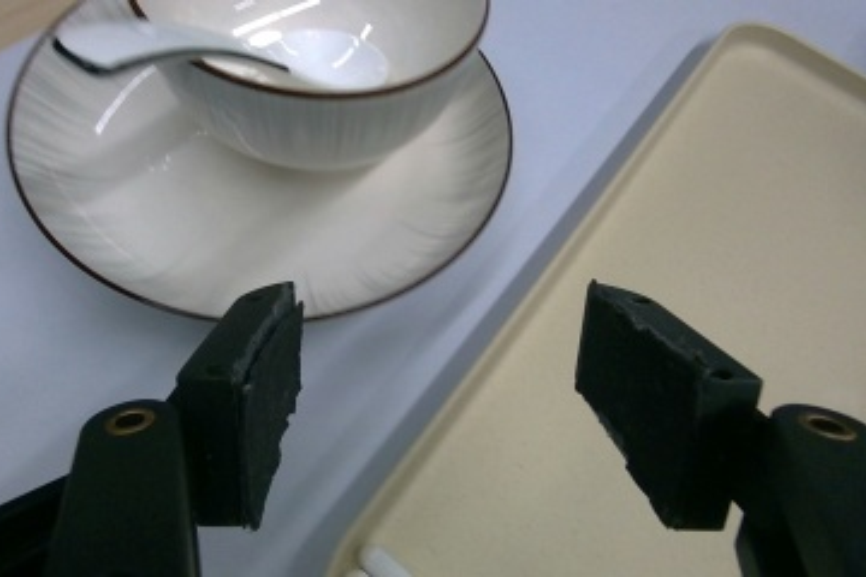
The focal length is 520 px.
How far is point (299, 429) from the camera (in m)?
0.179
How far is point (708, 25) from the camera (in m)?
0.313
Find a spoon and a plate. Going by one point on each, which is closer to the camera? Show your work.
Spoon: pixel (325, 56), depth ≈ 22.9 cm
Plate: pixel (186, 222), depth ≈ 19.5 cm
Depths: 19.5 < 22.9
Closer to the camera: plate
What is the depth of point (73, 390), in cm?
17.3
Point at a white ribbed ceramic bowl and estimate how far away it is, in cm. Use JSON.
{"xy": [306, 126], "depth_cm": 15.1}
